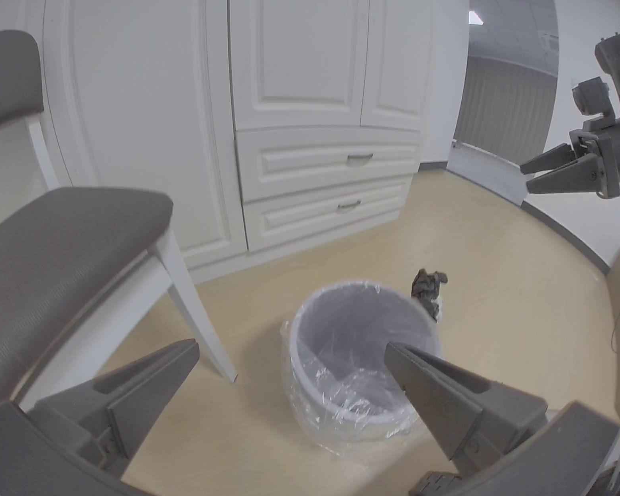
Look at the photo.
<question>what depth is pixel (248, 250) at</question>
<answer>The camera is separated from pixel (248, 250) by 25.3 in.</answer>
<question>Determine whether pixel (264, 69) is positioned at a distance of less than 7 in from the camera.</question>
<answer>no</answer>
<question>Hey, which is nearer the camera, pixel (395, 103) or pixel (324, 296)?</question>
<answer>Of pixel (395, 103) and pixel (324, 296), the one in front from the camera's view is pixel (324, 296).</answer>
<question>Pixel (102, 304) vs pixel (402, 264): is the first one farther from the camera?</question>
<answer>no</answer>
<question>What's the distance from my viewpoint to pixel (345, 264)?</question>
<answer>Relative to the camera, pixel (345, 264) sits at a depth of 29.8 in.</answer>
